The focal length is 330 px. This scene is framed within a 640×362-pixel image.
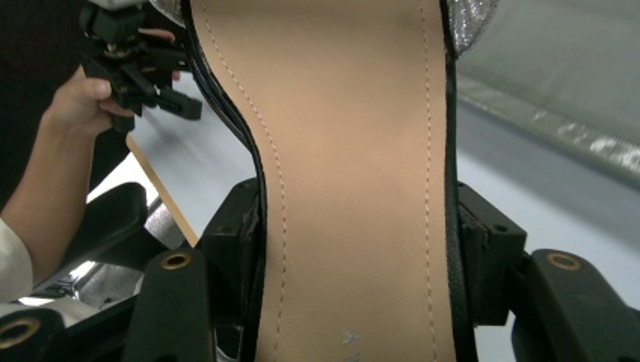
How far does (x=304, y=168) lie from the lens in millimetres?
71

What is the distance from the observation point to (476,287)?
0.071 meters

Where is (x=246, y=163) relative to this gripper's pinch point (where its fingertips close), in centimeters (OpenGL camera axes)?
(-9.5, 2.7, -27.6)

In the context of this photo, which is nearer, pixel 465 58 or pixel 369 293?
pixel 369 293

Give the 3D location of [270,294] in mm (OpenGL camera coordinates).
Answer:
(-10, -24, -69)

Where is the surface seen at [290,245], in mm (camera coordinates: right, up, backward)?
(-6, -14, -70)

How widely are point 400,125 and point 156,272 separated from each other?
0.191 feet

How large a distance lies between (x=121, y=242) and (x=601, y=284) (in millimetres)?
633

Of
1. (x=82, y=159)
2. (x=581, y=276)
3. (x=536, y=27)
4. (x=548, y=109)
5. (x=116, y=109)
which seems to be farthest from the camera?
(x=82, y=159)

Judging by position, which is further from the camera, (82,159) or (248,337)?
(82,159)

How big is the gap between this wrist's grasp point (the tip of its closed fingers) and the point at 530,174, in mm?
221

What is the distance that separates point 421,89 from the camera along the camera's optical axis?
0.074 meters

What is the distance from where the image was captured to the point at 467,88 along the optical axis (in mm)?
309

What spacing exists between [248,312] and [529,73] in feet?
1.085

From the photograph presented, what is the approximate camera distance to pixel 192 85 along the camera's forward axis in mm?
493

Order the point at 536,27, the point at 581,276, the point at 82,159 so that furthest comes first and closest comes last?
the point at 82,159
the point at 536,27
the point at 581,276

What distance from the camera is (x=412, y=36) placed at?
0.074 metres

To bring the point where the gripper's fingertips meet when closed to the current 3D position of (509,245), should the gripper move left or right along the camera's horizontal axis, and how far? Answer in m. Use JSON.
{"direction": "right", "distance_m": 0.031}

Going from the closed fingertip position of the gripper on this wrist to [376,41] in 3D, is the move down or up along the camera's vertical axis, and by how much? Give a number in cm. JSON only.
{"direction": "up", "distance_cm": 3.8}

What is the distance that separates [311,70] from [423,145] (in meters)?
0.030

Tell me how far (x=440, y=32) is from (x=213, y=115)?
41.2cm

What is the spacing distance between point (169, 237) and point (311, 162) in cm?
133.3

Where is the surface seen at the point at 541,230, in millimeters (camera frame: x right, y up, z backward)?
(167, -37, -245)

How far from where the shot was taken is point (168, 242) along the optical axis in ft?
4.101

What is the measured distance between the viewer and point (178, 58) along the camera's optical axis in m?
0.361

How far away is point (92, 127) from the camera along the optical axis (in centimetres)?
39.2

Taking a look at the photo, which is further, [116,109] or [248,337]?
[116,109]
